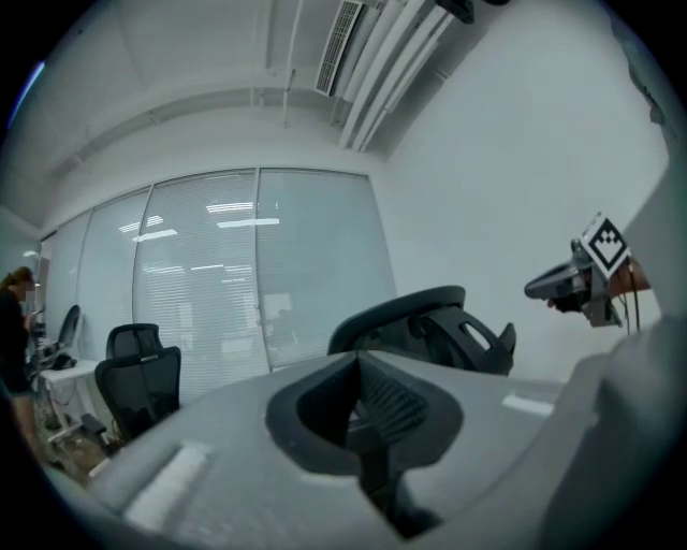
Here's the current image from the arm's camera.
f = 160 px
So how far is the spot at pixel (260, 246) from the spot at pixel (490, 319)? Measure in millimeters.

1592 mm

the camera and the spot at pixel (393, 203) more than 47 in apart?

yep

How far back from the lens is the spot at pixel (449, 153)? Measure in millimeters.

917 mm

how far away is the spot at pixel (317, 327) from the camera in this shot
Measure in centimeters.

106.2 cm

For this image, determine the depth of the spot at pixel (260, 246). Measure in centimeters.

103.8 cm

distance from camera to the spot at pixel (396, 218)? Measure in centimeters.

147.8 cm

